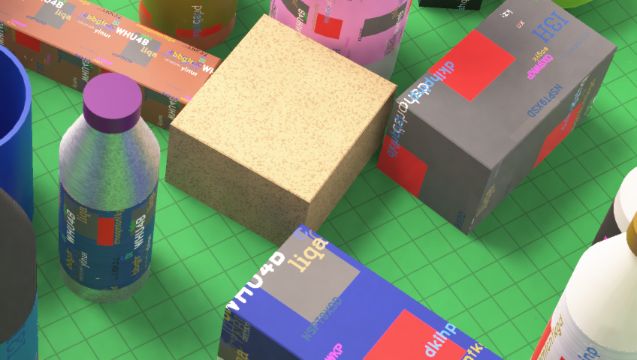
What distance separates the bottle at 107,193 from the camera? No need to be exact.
I'd say 860 millimetres.
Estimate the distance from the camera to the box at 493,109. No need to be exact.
Roughly 982 millimetres.
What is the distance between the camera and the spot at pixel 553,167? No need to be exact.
That's 1054 millimetres.
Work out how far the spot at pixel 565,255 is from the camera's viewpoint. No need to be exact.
1016 millimetres, roughly.
